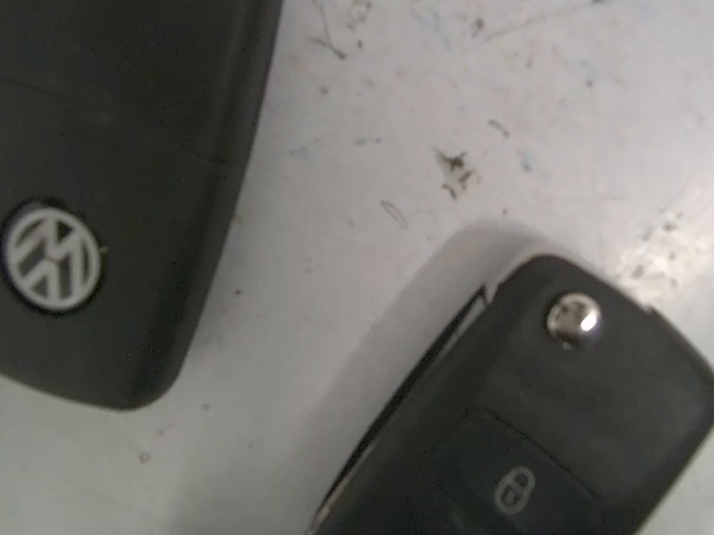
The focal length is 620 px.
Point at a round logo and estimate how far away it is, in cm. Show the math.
Position in the image: (50, 244)
Edges: (6, 228), (96, 288)
Size in the image = sqrt((96 - 6)^2 + (288 - 228)^2) = 108 px
True size ≈ 1.3 cm
Depth = focal length * true size / size in the image = 620 * 1.3 / 108 = 7.5 cm
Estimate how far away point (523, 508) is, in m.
0.08
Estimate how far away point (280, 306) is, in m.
0.09
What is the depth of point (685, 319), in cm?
8.6
